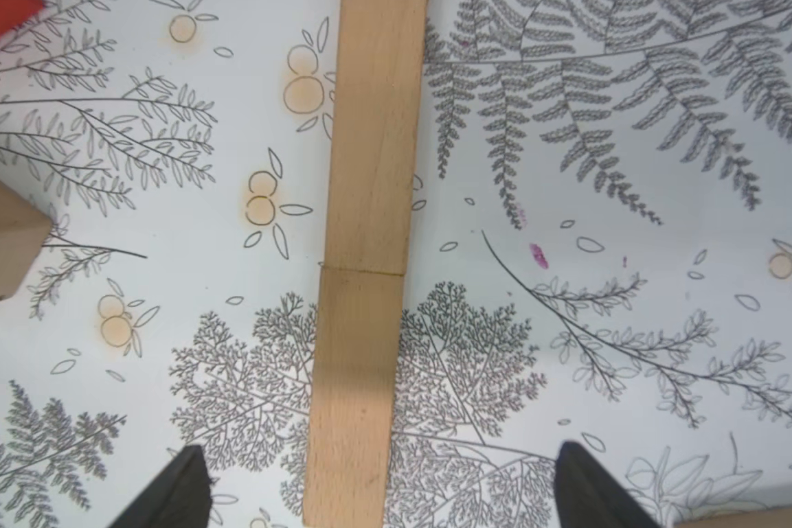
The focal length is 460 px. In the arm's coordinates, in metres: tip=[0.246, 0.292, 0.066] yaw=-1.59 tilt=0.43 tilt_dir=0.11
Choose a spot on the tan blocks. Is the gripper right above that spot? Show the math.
Tan blocks: pixel (380, 126)
Going straight down, the gripper lands at: (386, 384)
Offset right in the picture: about -0.001 m
Offset up in the picture: about 0.070 m
Picture right, in the arm's axes = (cos(yaw), sin(yaw)) = (cos(-1.59), sin(-1.59)) = (-0.019, -1.000)
Picture up, in the arm's axes = (-sin(yaw), cos(yaw)) = (1.000, -0.019)
Move = offset right * picture right + offset up * picture up = -0.001 * (-0.019, -1.000) + 0.070 * (1.000, -0.019) = (0.070, 0.000) m
Goal = tip + move = (0.246, 0.292) + (0.070, 0.000) = (0.316, 0.292) m
Length of the move = sqrt(0.070^2 + 0.000^2) = 0.070 m
Lined up (within 0.02 m)? 0.070 >= 0.02, so no
